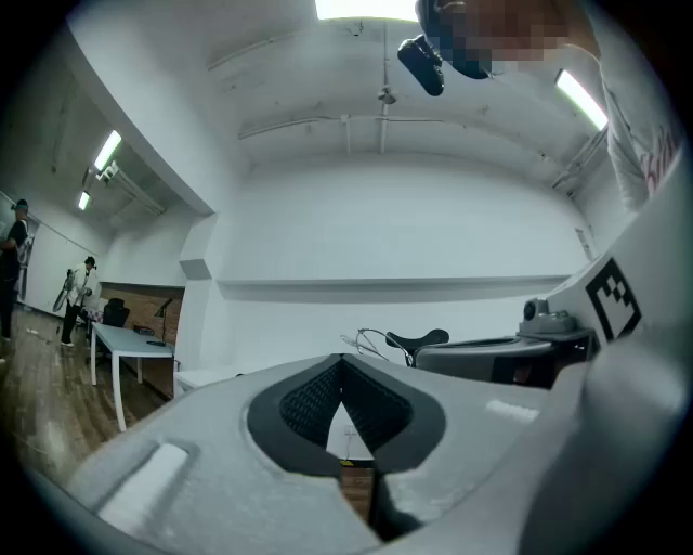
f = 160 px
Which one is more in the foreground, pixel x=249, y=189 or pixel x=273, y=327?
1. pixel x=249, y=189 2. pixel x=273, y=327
2
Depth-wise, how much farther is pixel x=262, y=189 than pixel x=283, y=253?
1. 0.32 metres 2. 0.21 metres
1
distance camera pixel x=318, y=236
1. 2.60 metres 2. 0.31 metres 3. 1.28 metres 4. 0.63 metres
3
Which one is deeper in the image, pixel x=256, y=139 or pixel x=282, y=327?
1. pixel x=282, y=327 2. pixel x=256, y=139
2
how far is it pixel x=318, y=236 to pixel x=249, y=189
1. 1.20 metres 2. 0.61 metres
1
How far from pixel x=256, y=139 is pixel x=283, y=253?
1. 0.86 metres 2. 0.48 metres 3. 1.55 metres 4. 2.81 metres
3
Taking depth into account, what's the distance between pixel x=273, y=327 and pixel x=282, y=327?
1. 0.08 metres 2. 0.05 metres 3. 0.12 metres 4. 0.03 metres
1
